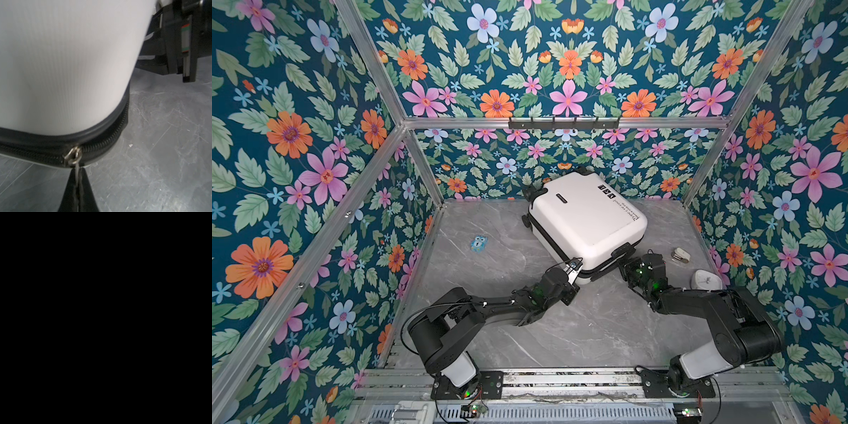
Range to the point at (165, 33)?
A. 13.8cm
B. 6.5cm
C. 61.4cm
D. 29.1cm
A.
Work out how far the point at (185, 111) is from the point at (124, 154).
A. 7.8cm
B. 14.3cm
B.
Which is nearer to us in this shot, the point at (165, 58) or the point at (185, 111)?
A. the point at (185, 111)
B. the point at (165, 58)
B.
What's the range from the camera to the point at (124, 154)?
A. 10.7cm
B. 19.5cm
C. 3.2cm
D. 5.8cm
B.
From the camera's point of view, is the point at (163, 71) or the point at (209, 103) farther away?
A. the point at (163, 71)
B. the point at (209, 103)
B.
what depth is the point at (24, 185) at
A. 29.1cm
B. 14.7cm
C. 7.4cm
B.
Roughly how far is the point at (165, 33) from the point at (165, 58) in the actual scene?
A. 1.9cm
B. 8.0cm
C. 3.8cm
C.
